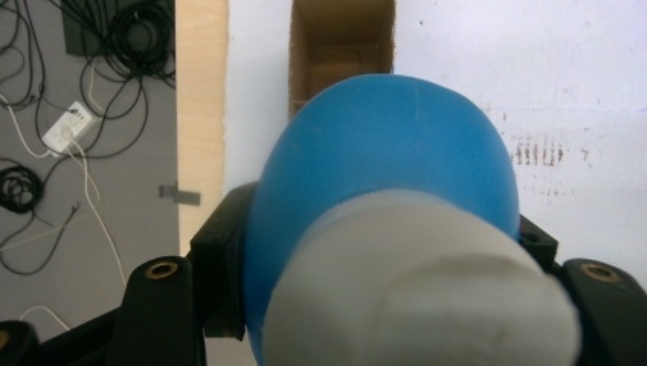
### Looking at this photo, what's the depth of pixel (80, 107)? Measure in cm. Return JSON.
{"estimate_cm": 121.6}

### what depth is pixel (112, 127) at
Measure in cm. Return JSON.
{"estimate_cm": 121.6}

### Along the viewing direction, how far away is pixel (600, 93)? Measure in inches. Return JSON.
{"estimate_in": 17.6}

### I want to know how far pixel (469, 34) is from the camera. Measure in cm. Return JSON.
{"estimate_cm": 45.3}

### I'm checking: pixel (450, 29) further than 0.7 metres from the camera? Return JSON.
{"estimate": false}

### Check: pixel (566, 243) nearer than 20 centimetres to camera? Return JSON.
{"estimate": false}

